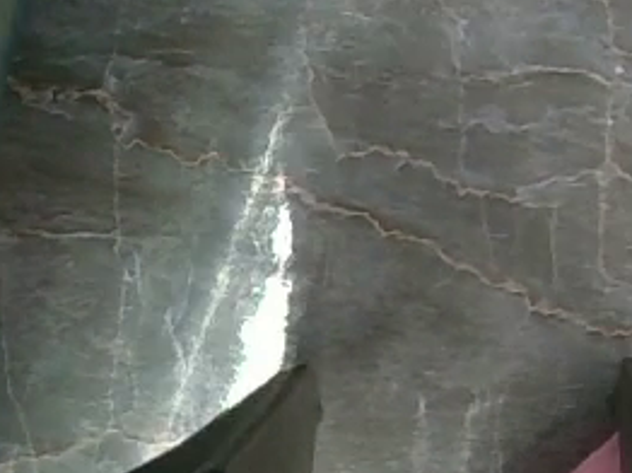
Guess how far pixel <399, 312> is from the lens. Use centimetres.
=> 15.0 centimetres.
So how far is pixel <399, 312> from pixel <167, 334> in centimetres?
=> 3.8 centimetres.
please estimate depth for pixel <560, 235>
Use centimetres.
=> 14.3 centimetres.
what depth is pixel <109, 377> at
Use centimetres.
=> 16.1 centimetres.
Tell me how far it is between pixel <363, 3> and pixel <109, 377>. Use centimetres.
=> 7.3 centimetres.
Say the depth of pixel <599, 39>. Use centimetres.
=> 13.6 centimetres.
